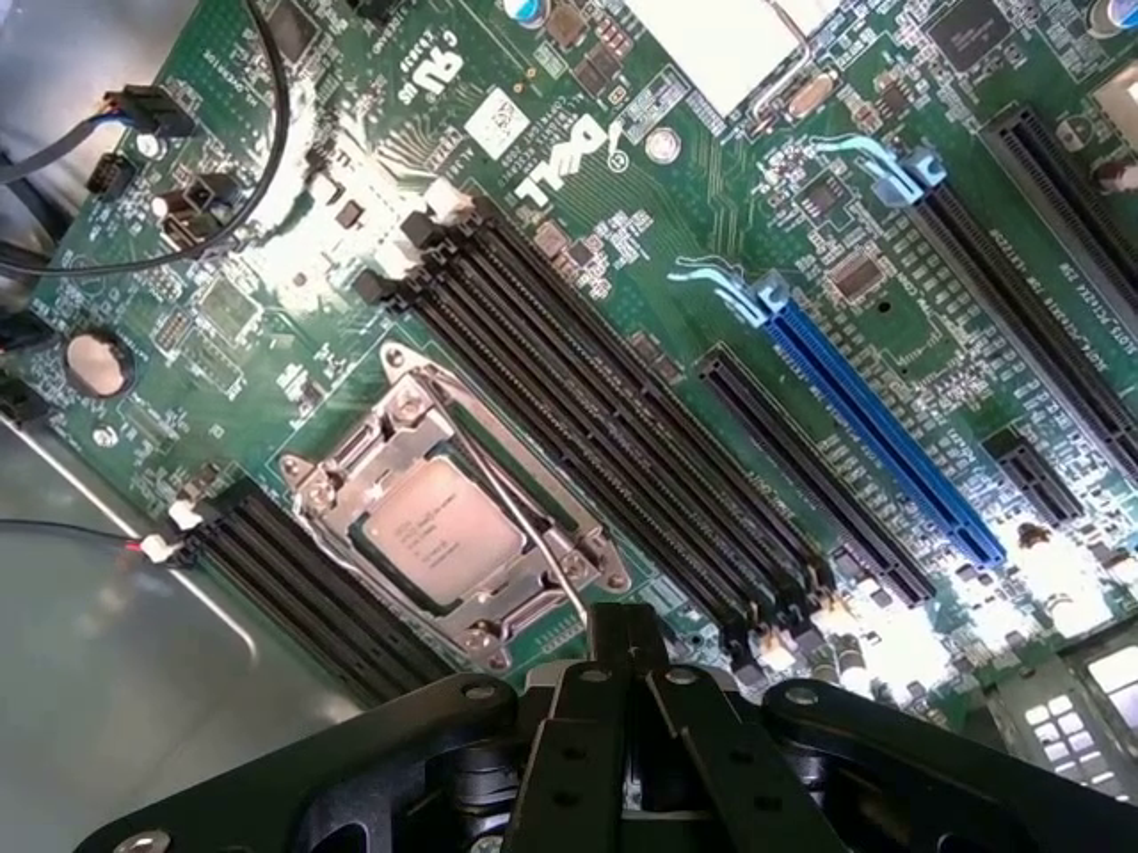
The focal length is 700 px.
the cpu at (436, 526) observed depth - 0.22 m
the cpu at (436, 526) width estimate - 0.04 m
